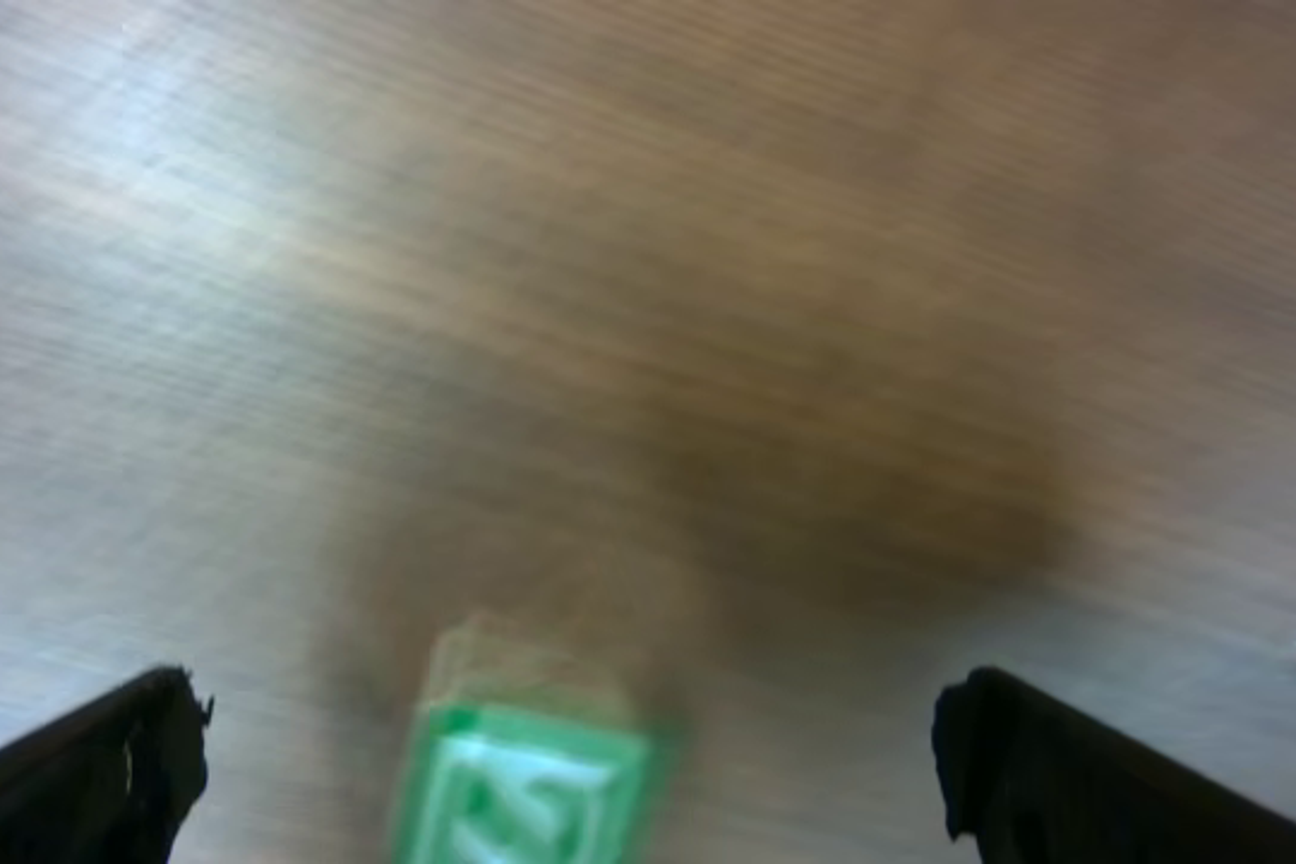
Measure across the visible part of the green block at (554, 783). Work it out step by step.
True size ≈ 4.0 cm
Opposite edges: (409, 783), (649, 783)
Size in the image = 649 − 409 = 240 px
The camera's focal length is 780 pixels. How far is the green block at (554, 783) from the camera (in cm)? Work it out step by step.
Depth = focal length × true size ÷ size in the image = 780 × 4.0 ÷ 240 = 13.0 cm
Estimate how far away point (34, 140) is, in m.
0.117
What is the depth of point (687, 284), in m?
0.126
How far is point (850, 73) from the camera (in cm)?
12.6
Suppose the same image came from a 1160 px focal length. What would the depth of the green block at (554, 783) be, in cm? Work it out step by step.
Depth = focal length × true size ÷ size in the image = 1160 × 4.0 ÷ 240 = 19.3 cm
